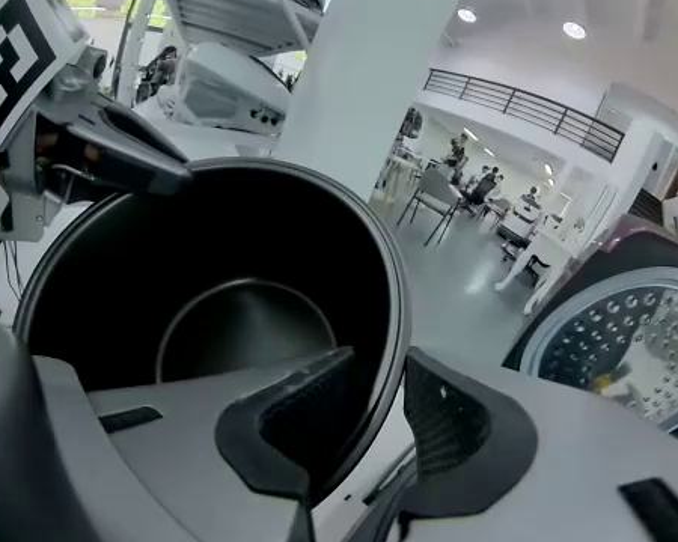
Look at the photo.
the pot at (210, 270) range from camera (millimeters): 198
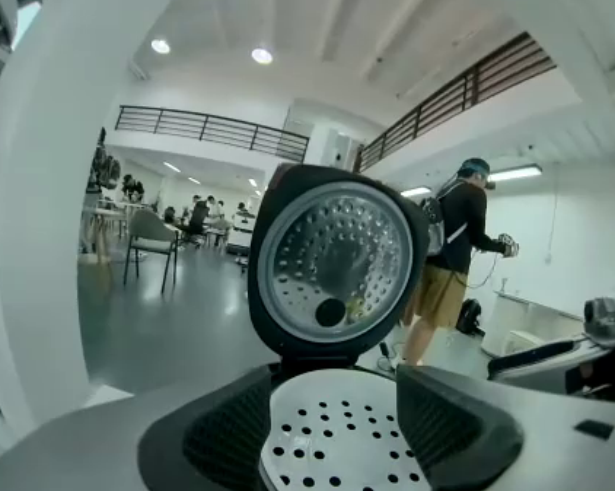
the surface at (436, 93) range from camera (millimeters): 2773
